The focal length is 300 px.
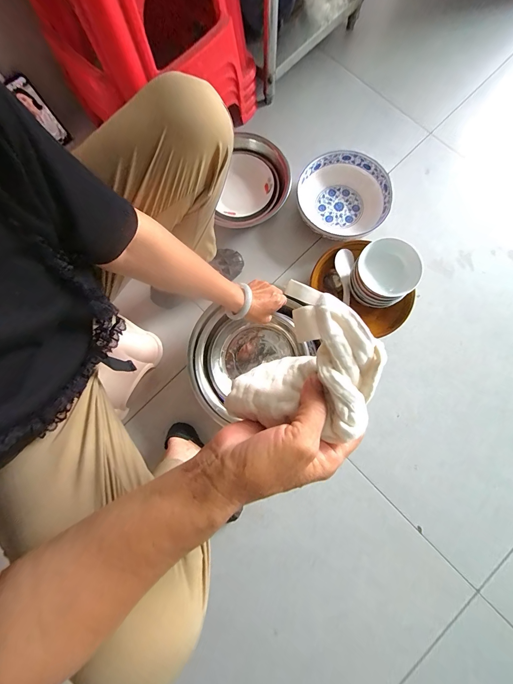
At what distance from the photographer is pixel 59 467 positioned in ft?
1.136

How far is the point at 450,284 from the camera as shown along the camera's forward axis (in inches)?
30.31

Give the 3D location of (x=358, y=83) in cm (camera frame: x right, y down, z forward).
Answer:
(30.8, -78.8, 89.3)

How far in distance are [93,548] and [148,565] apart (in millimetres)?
44

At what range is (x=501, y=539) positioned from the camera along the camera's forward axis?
663mm

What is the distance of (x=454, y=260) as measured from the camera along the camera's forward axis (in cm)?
78.4

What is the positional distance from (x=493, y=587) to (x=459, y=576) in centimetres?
7.3

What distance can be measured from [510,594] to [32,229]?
1.047 meters

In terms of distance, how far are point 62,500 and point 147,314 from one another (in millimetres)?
503

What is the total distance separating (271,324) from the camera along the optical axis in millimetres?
654

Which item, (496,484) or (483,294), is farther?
(483,294)

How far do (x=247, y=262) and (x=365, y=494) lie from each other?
63.4 centimetres

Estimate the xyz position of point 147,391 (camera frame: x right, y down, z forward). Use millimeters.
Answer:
(-272, 122, 741)

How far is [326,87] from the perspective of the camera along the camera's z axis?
904 millimetres

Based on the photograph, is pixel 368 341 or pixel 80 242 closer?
pixel 368 341

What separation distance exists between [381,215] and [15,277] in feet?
2.563

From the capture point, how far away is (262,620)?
0.672 meters

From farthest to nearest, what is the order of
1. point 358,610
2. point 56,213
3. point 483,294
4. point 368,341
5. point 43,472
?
point 483,294 > point 358,610 > point 43,472 > point 56,213 > point 368,341

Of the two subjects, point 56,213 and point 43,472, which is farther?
point 43,472

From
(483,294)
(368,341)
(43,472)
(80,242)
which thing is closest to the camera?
(368,341)

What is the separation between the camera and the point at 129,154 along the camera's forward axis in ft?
1.234

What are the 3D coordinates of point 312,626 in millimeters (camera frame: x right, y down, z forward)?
(121, 619, 657)

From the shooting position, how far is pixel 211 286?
486 millimetres
